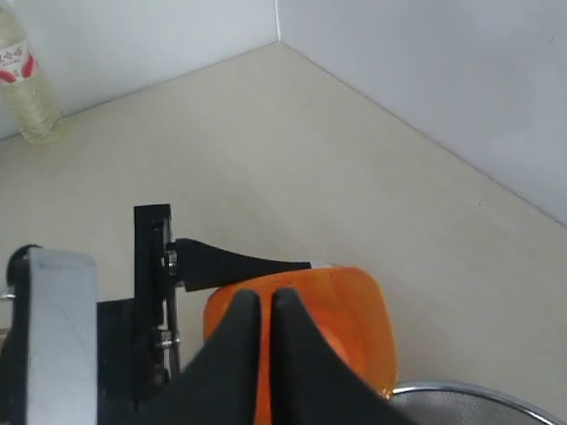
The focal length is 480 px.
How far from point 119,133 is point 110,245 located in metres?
0.247

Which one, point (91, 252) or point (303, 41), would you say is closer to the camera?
point (91, 252)

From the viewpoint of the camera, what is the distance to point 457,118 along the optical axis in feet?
1.845

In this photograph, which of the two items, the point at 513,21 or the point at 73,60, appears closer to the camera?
the point at 513,21

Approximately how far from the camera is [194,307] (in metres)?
0.477

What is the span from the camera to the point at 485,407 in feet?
1.015

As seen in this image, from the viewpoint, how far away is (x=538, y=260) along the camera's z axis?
481 millimetres

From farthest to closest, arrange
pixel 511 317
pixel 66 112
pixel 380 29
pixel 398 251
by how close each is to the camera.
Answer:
pixel 66 112, pixel 380 29, pixel 398 251, pixel 511 317

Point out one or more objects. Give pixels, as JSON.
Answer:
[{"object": "clear drink bottle", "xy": [9, 63]}]

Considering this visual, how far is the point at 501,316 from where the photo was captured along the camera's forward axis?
0.439 metres

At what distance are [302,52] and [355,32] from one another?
0.527 ft

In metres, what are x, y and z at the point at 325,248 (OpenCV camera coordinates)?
(0.045, 0.039, 0.518)

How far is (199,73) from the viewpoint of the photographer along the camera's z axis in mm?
855

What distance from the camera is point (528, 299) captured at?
450 millimetres

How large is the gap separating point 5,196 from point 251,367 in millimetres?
670

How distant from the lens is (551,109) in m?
0.453

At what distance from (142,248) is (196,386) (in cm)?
18.2

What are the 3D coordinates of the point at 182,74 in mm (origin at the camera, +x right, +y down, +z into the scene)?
(-172, -236, 815)
